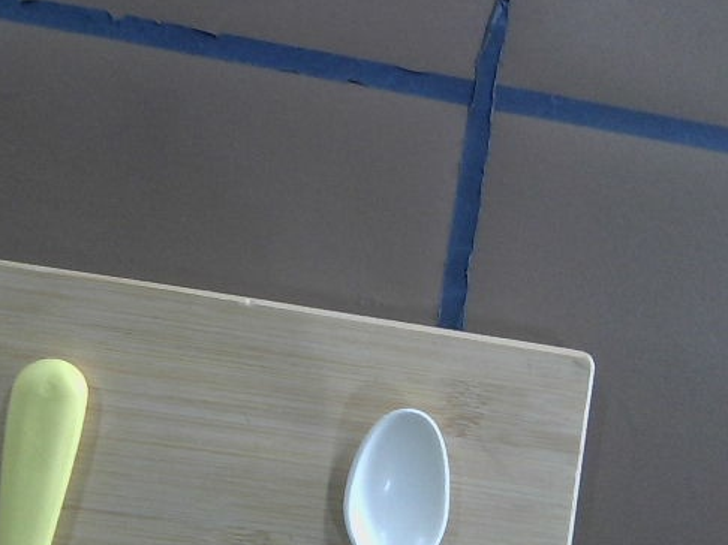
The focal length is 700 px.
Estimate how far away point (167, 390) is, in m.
0.225
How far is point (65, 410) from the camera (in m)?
0.213
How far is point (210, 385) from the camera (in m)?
0.226
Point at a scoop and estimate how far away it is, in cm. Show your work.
Position in the image: (399, 481)
Edges: (348, 530), (444, 530)
Size in pixels = 444 - 348 = 96 px
Real size ≈ 3.2 cm
Depth = focal length × real size / size in pixels = 700 × 3.2 / 96 = 23.3 cm
